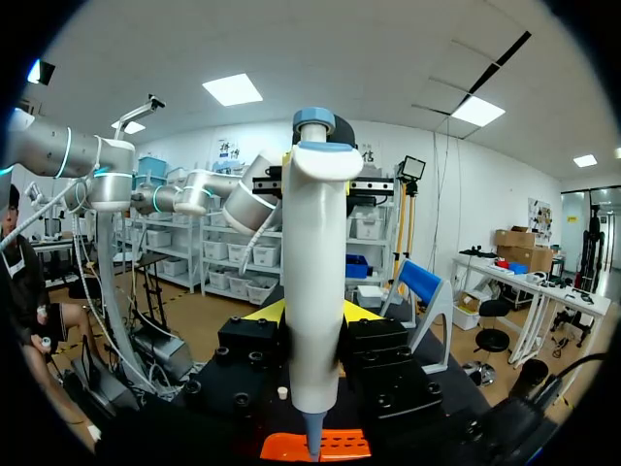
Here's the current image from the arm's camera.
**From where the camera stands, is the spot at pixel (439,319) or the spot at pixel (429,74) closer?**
the spot at pixel (429,74)

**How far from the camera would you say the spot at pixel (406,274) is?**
around 61 centimetres

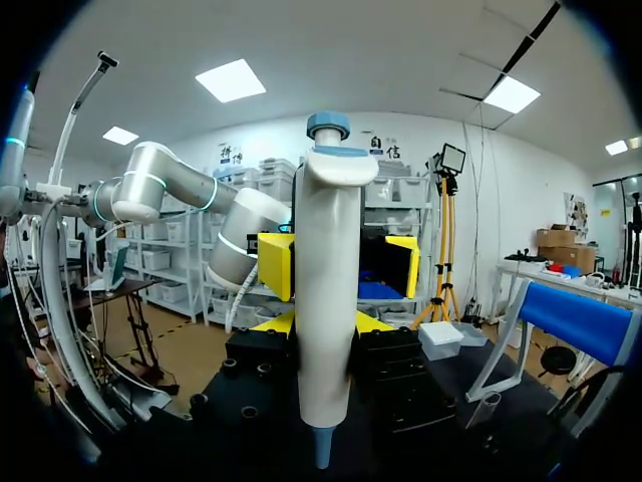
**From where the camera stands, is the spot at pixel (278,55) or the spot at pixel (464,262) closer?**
the spot at pixel (278,55)

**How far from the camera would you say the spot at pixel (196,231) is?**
around 229 centimetres

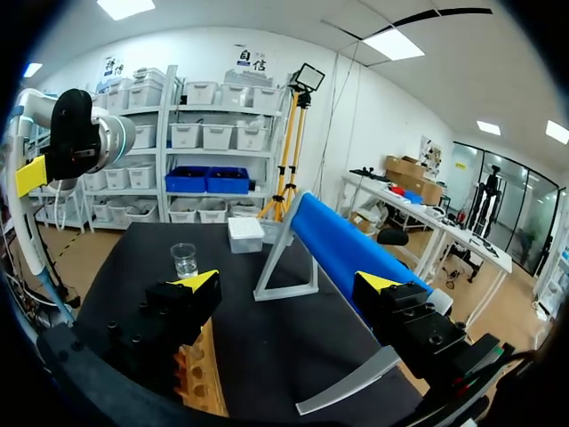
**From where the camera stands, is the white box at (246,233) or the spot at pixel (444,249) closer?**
the white box at (246,233)

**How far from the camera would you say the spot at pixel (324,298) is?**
around 43 centimetres

